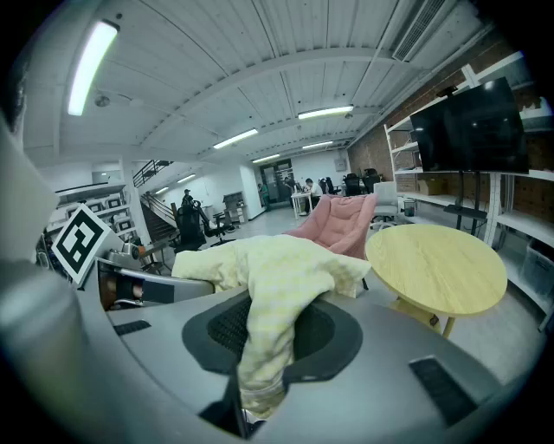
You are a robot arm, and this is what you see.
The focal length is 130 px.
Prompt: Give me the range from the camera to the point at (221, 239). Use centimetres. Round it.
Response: 283 centimetres

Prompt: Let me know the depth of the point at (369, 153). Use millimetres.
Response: 3812 millimetres

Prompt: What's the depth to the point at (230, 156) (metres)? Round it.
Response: 4.78 metres

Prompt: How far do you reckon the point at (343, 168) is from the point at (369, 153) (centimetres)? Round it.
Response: 122 centimetres

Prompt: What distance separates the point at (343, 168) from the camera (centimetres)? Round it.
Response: 489 centimetres

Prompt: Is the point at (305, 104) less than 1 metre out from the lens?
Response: no

